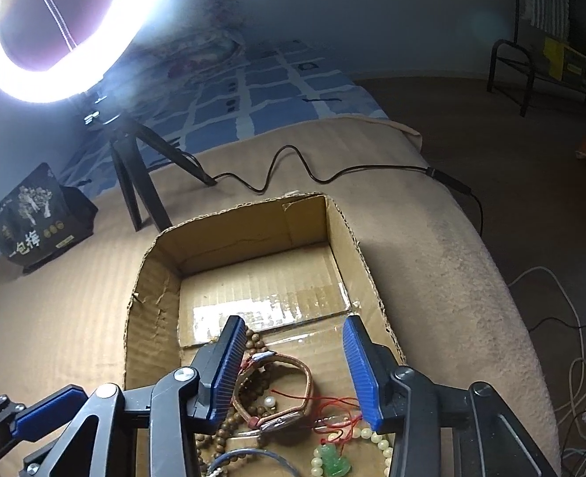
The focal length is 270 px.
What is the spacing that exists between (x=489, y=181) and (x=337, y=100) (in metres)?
0.625

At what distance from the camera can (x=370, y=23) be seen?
43.11 inches

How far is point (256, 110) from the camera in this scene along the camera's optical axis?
1.751 ft

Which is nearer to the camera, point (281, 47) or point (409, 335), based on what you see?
point (409, 335)

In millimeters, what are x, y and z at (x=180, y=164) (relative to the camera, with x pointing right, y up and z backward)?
(-144, 96, -320)

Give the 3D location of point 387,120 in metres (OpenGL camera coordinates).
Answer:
(0.156, 0.197, -0.404)

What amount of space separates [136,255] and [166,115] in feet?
1.798

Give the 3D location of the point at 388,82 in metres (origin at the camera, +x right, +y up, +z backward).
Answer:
(0.548, 0.908, -1.315)

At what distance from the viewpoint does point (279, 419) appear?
5.77 inches

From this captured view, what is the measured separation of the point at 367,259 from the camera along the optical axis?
0.813 feet

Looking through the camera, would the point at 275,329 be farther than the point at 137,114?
No

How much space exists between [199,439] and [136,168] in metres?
0.258

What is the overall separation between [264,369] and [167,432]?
0.153 metres

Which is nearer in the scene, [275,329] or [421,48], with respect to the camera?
[275,329]

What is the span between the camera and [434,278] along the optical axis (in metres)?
0.222

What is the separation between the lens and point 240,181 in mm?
358

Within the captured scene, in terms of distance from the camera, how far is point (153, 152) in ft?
1.730

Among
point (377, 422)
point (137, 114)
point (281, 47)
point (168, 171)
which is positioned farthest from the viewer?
point (281, 47)

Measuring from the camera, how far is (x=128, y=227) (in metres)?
0.355

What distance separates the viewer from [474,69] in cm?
123.7

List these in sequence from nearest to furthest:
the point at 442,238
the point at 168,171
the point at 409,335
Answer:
the point at 409,335, the point at 442,238, the point at 168,171

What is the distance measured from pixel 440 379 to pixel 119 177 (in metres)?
0.390

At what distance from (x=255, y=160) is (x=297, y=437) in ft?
1.135
